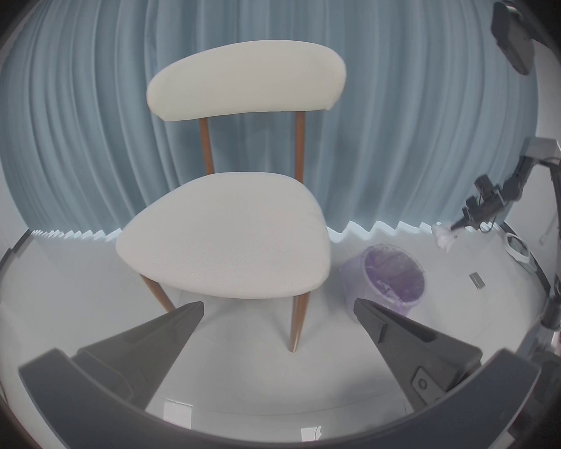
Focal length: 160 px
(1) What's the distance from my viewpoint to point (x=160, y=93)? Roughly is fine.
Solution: 26 cm
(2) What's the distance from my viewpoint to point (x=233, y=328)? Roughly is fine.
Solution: 51 cm
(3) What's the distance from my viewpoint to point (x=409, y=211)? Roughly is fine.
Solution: 86 cm
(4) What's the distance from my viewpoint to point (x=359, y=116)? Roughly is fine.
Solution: 52 cm
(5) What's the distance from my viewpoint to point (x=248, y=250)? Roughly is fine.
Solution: 23 cm
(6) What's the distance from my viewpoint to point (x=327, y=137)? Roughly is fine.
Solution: 58 cm
